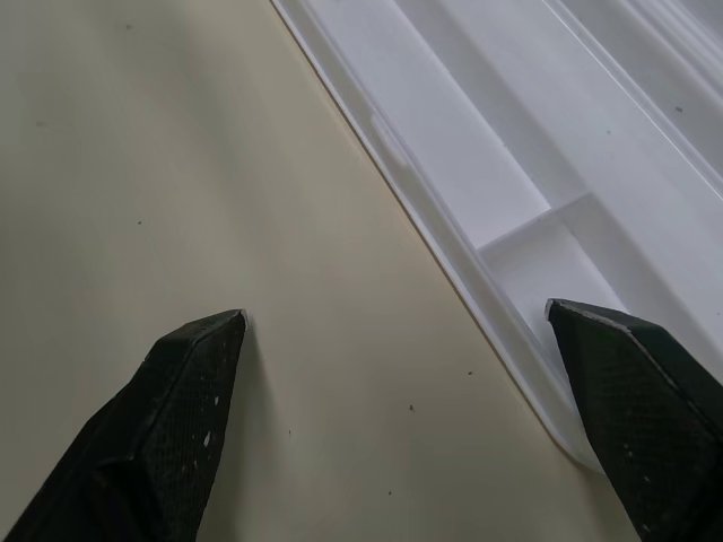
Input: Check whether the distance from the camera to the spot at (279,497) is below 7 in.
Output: Yep.
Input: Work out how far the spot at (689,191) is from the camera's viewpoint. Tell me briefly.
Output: Estimated at 4.4 in.
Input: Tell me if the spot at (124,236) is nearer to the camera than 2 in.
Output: Nope.
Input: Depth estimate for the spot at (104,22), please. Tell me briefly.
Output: About 5.2 in from the camera.
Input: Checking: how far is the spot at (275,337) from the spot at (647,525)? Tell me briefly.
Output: Just about 3.0 in.
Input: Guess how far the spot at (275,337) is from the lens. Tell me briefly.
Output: About 4.1 in.
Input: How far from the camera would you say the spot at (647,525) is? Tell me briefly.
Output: 2.7 in, roughly.
